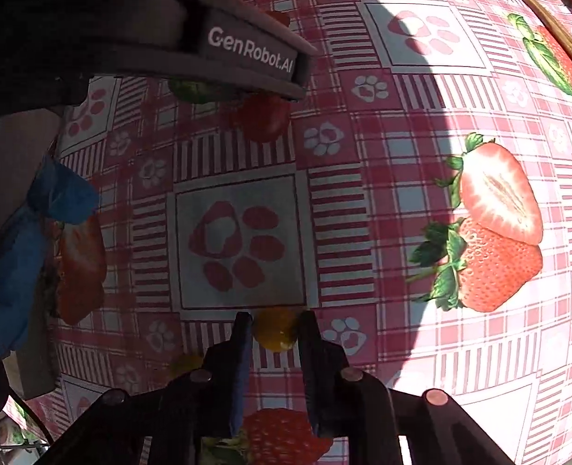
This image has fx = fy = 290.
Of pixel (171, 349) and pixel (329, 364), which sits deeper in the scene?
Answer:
Pixel (171, 349)
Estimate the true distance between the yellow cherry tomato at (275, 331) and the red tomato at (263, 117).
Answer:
9.5 centimeters
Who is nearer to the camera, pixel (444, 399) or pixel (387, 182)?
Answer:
Pixel (444, 399)
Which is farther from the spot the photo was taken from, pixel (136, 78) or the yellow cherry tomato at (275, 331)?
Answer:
Pixel (136, 78)
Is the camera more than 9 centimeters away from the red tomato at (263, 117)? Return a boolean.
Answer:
True
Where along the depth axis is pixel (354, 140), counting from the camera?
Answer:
13.1 centimeters
